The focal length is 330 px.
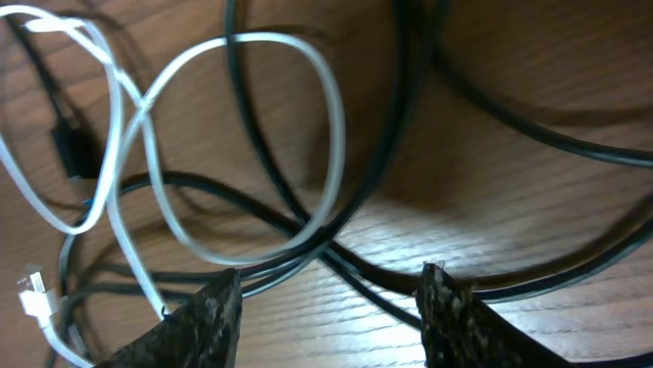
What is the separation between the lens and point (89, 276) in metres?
0.184

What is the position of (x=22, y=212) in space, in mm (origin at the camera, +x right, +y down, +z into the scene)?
(-175, 17, 191)

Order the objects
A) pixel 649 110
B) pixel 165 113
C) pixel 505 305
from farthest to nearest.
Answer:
pixel 165 113, pixel 505 305, pixel 649 110

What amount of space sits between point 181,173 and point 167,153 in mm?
11

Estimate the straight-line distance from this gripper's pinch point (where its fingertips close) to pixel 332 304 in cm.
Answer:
5.3

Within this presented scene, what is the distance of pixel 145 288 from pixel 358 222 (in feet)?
0.388

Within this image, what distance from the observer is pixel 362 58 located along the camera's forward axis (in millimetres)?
126

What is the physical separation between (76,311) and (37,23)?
157 millimetres

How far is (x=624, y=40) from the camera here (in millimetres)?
103

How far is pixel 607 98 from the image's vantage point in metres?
0.106

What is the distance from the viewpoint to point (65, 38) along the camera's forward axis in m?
0.163

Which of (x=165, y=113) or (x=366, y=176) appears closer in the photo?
(x=366, y=176)

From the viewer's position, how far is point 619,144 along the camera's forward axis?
107 millimetres

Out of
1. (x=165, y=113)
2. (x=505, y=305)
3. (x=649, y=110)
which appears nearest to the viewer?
(x=649, y=110)

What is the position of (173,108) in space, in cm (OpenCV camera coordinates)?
(-6.9, -3.4, 15.2)

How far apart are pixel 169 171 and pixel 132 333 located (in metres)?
0.097

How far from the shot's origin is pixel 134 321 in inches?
7.07

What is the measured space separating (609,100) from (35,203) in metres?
0.267

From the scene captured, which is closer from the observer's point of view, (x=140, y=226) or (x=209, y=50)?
(x=209, y=50)

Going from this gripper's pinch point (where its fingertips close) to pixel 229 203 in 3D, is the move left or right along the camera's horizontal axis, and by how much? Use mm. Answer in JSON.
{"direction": "left", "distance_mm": 43}

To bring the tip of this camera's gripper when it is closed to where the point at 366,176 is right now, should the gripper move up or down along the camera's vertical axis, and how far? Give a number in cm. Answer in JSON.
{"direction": "up", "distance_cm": 3.7}

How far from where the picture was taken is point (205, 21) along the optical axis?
141 millimetres

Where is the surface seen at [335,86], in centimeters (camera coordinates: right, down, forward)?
(0.5, -3.8, 13.0)

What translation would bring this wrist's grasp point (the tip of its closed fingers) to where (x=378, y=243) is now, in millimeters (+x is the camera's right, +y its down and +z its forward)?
(22, -10, 40)

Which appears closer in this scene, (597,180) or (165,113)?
(597,180)

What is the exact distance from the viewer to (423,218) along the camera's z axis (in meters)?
0.128

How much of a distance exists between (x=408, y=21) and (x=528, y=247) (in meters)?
0.092
